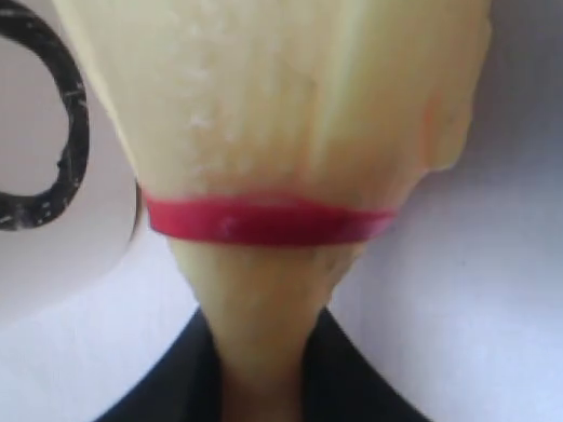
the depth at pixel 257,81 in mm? About 73 mm
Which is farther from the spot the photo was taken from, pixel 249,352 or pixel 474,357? Pixel 474,357
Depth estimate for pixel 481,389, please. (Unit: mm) About 143 mm
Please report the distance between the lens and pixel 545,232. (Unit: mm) About 127 mm
